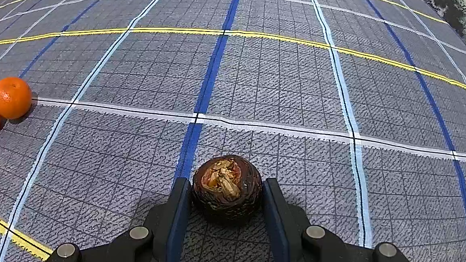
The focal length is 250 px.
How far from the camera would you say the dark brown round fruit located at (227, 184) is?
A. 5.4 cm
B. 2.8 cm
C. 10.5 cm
C.
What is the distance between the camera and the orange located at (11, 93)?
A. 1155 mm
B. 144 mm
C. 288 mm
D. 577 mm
B.
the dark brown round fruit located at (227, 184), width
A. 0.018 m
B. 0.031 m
B.
